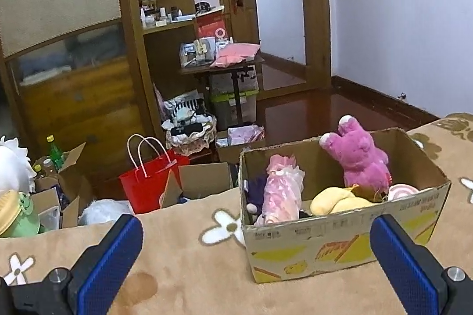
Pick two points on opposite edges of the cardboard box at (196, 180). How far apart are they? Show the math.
Actual size: about 20.8 cm
Opposite edges: (165, 189), (229, 172)
Size in the image = sqrt((229 - 165)^2 + (189 - 172)^2) = 66 px
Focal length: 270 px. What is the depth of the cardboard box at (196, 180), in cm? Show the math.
Distance from the camera = focal length * actual size / size in the image = 270 * 20.8 / 66 = 85.1 cm
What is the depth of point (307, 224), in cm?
24.2
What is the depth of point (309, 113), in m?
1.859
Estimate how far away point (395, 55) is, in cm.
158.8
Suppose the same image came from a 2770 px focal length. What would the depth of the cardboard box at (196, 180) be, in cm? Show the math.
Distance from the camera = focal length * actual size / size in the image = 2770 * 20.8 / 66 = 873.0 cm
